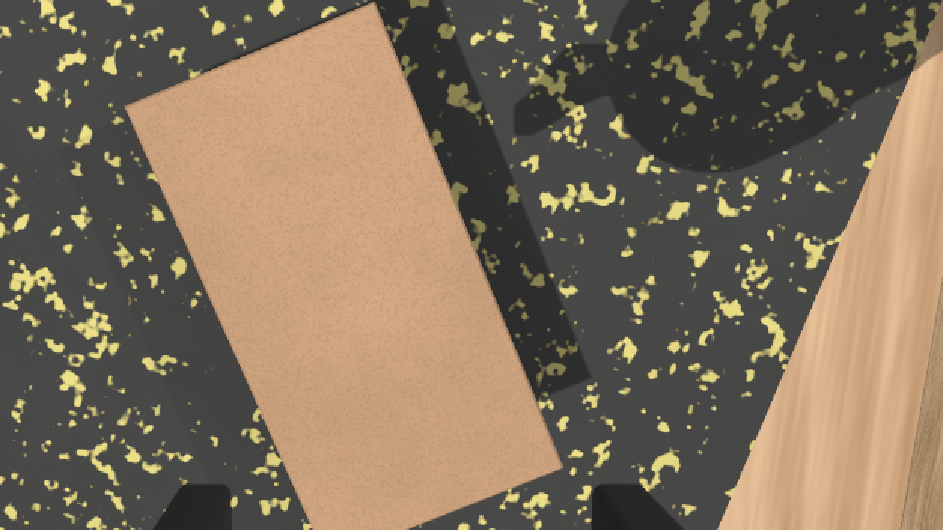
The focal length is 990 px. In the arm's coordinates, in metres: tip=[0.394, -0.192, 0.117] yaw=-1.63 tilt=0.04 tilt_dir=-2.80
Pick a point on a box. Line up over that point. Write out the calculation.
Box: pixel (347, 279)
Going straight down, the gripper lands at: (366, 259)
Offset right in the picture ≈ -0.007 m
Offset up in the picture ≈ -0.006 m
Picture right, in the arm's axes = (cos(yaw), sin(yaw)) = (cos(-1.63), sin(-1.63)) = (-0.059, -0.998)
Picture up, in the arm's axes = (-sin(yaw), cos(yaw)) = (0.998, -0.059)
Move = offset right · picture right + offset up · picture up = -0.007 · (-0.059, -0.998) + (-0.006) · (0.998, -0.059) = (-0.006, 0.007) m
New position = tip + move = (0.394, -0.192) + (-0.006, 0.007) = (0.388, -0.185) m
Distance to move = √((-0.006)² + 0.007²) = 0.009 m
Lined up already (within 0.02 m)? 0.009 < 0.02, so yes
